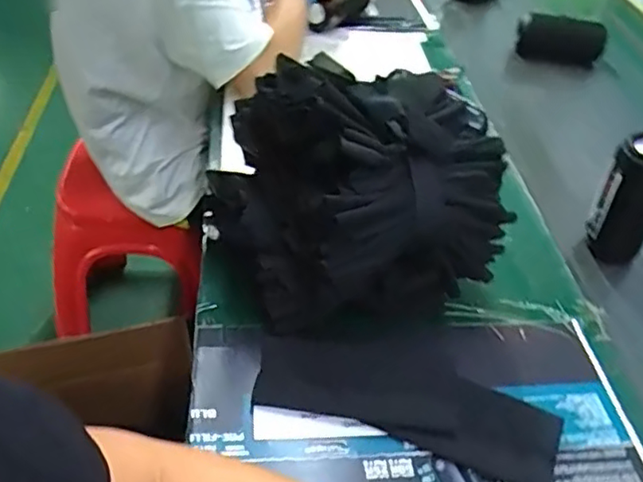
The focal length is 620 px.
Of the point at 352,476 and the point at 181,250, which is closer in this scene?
the point at 352,476

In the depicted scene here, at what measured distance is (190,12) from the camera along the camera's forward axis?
0.784 meters

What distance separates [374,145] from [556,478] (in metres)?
0.299

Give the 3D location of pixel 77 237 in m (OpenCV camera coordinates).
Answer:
(-0.429, -0.006, 1.086)

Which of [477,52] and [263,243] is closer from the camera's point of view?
[263,243]

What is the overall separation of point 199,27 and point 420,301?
48.4 cm

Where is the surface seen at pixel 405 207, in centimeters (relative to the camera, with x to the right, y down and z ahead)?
(6.6, -2.6, 48.4)

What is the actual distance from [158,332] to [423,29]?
2.234 feet

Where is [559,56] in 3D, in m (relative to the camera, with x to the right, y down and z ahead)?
(0.387, -0.300, 1.002)

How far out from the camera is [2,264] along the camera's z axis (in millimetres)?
1480

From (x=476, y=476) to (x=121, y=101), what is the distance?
720 millimetres

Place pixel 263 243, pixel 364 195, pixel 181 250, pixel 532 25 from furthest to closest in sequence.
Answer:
1. pixel 181 250
2. pixel 532 25
3. pixel 263 243
4. pixel 364 195

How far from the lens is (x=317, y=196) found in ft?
1.617

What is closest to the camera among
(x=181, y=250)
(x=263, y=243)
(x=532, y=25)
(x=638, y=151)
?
(x=263, y=243)

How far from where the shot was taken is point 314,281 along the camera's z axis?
1.726 ft

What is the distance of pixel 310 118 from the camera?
1.647 ft

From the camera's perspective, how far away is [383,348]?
53.7 centimetres

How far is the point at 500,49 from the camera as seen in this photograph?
117.2 centimetres

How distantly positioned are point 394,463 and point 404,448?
0.051ft

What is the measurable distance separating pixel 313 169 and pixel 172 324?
0.656 m

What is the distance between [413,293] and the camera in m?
0.544

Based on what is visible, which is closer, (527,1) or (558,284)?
(558,284)

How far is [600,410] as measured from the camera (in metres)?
0.537
